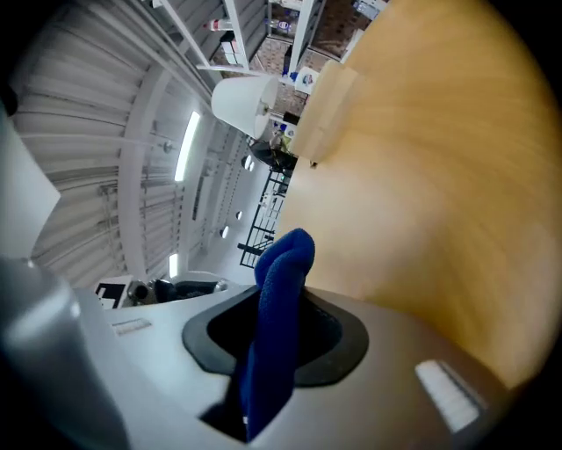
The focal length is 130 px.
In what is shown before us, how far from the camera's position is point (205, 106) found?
6.681 ft

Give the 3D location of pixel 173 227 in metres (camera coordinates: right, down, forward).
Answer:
(-2.772, 0.142, 2.948)

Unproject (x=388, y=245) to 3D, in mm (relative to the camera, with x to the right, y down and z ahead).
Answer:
(84, 18, 84)

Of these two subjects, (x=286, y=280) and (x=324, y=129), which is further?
(x=324, y=129)

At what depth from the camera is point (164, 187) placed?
2208 millimetres

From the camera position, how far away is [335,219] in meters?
0.175

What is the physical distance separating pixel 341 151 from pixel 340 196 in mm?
97

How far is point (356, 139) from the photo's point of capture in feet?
0.546

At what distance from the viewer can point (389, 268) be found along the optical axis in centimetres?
7.7

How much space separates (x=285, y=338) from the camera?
63 mm

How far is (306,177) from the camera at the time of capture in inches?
15.78

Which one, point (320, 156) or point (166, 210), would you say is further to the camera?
point (166, 210)

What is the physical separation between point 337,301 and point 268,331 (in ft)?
0.149

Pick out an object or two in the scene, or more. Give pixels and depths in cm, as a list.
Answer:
- cloth (276, 299): 7.2 cm

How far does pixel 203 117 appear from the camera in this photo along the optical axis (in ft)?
7.147

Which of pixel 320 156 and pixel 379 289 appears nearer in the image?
pixel 379 289

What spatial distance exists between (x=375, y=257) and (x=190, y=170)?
380.3 cm
